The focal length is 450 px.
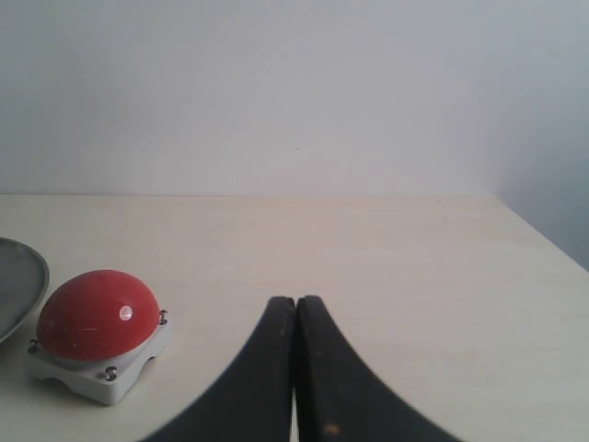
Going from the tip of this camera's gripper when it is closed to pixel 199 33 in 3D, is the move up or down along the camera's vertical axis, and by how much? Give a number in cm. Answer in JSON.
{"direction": "up", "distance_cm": 25.4}

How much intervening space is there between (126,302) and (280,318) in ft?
0.92

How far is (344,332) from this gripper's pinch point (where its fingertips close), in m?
0.33

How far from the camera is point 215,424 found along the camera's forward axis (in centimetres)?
6.4

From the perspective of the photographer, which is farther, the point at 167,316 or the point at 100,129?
the point at 100,129

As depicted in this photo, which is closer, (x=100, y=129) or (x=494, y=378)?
(x=494, y=378)

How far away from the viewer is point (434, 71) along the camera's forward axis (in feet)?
2.08

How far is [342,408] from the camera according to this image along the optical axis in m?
0.07

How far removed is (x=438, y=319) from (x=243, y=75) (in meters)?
0.40

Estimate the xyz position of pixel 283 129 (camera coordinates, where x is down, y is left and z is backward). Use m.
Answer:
(-0.109, 0.013, -0.661)

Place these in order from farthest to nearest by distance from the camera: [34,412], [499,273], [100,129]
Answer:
[100,129], [499,273], [34,412]

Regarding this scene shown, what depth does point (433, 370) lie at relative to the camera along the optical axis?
400 millimetres

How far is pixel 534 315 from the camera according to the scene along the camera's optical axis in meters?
0.48

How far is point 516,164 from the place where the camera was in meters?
0.72

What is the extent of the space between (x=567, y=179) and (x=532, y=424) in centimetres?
50.9

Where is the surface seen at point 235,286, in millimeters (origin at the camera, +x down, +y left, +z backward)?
(90, 63, -496)

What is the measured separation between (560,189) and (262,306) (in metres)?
0.56

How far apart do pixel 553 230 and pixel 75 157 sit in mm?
781

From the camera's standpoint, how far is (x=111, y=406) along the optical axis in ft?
1.15

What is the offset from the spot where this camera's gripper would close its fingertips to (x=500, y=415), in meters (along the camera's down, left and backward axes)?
(0.132, -0.162, -0.240)

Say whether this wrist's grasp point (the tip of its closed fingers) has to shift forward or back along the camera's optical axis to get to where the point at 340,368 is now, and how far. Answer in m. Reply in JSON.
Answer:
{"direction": "back", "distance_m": 0.038}

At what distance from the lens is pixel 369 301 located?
0.48 m

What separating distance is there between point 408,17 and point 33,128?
0.53 meters

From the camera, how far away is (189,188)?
0.69 m

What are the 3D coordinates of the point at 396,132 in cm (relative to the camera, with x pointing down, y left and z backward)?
(-10.8, -15.4, -67.6)

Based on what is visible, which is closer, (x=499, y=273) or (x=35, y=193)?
(x=499, y=273)

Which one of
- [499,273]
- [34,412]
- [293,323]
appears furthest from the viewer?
[499,273]
